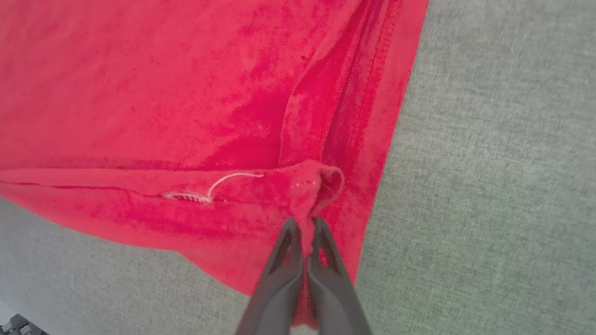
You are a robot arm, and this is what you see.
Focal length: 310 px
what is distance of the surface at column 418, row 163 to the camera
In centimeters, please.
The estimated depth of the surface at column 418, row 163 from the camera is 12.2 centimeters.

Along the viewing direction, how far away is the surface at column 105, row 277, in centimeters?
Seen from the camera, the surface at column 105, row 277 lies at a depth of 17.2 centimeters.

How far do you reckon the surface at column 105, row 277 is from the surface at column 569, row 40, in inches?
The surface at column 569, row 40 lies at a distance from the surface at column 105, row 277 of about 9.6 inches.

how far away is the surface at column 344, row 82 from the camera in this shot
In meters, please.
The camera is separated from the surface at column 344, row 82 by 0.123 meters.

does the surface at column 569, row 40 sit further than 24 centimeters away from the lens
no

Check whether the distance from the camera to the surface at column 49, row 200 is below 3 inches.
no

